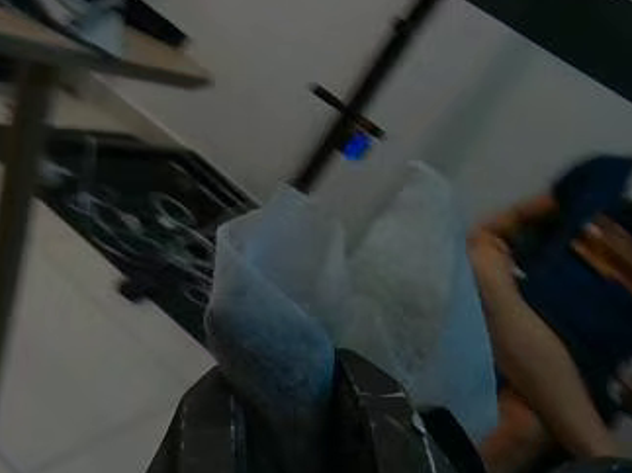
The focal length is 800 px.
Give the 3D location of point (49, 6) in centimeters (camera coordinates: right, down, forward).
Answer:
(-25.9, -22.5, 77.4)

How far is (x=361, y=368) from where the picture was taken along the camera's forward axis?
0.091 metres

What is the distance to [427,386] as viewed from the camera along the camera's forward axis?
125 mm

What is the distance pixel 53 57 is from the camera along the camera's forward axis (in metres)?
0.767

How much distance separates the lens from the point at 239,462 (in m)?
0.073

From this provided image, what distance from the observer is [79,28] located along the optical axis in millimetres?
798

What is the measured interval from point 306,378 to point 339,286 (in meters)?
0.025

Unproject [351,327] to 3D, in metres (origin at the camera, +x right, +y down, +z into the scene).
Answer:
(0.005, 0.014, 0.120)

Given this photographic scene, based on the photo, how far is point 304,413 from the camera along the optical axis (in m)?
0.089

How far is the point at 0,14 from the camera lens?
0.732 m

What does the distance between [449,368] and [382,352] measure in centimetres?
1.1

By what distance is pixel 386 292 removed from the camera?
121 millimetres

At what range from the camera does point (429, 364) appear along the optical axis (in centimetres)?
12.4

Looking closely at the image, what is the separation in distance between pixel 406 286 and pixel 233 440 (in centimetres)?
5.2

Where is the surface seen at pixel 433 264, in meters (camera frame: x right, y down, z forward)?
(0.018, 0.005, 0.127)
